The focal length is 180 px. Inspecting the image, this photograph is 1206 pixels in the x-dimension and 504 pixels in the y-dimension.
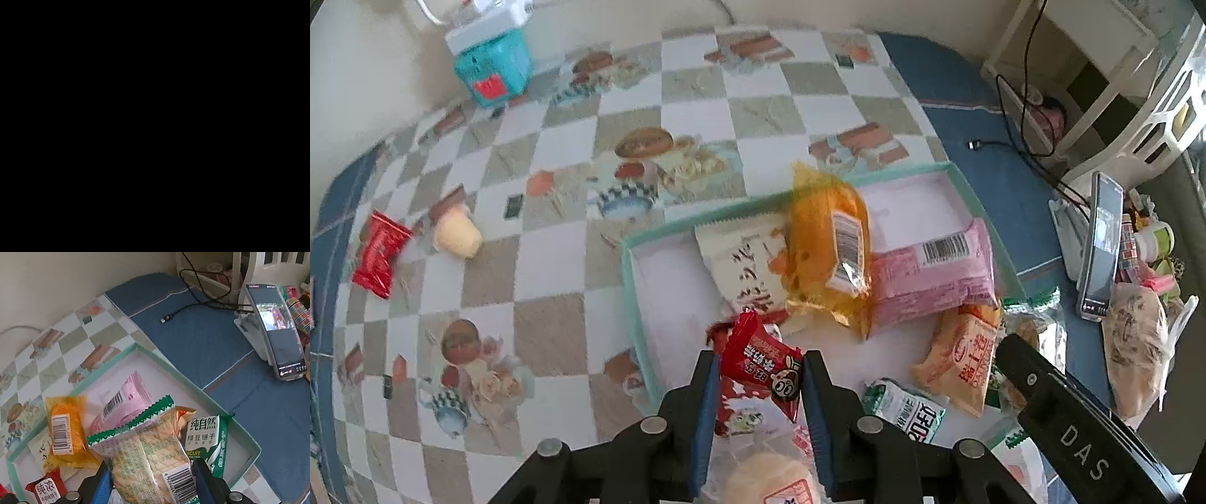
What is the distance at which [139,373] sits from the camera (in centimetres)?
27.3

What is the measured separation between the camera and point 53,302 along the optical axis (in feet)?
1.282

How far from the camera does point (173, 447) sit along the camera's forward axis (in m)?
0.107

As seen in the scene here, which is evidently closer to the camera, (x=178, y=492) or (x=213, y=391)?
(x=178, y=492)

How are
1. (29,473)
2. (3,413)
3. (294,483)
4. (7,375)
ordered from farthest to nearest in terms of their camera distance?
(7,375), (3,413), (29,473), (294,483)

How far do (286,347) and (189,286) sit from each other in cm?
27.8

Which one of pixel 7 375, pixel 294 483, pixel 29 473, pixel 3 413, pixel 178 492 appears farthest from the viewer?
pixel 7 375

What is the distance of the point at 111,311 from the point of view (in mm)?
386

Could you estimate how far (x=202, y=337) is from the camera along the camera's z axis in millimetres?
301

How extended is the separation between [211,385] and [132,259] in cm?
41.9

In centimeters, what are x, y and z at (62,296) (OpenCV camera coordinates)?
(-23.5, -22.2, 39.6)

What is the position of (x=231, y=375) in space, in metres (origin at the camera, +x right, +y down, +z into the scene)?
(0.112, -0.007, 0.252)

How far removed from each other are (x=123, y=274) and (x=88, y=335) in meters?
0.235

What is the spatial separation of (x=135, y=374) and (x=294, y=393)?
0.237 m

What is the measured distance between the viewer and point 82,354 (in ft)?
1.064

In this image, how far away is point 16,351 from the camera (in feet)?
1.280

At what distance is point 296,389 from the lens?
0.731ft

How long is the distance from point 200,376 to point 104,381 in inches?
5.70

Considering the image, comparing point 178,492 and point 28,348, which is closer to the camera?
point 178,492

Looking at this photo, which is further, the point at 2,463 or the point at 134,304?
the point at 134,304

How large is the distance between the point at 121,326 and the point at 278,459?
345mm

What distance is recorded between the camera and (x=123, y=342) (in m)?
0.318

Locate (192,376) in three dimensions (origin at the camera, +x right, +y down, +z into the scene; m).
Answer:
(0.055, -0.004, 0.261)
